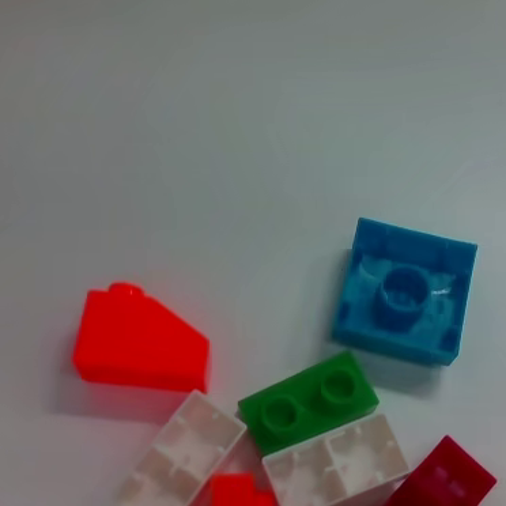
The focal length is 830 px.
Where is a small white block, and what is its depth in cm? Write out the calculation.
Location: (192, 445)
Opposite edges: (151, 446), (203, 484)
Size in the image = √((203 − 151)² + (484 − 446)²) = 64 px
Real size ≈ 1.4 cm
Distance = focal length × real size / size in the image = 830 × 1.4 / 64 = 18.2 cm
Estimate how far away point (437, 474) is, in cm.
18.8
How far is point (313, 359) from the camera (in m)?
0.209
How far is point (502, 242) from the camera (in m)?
0.224
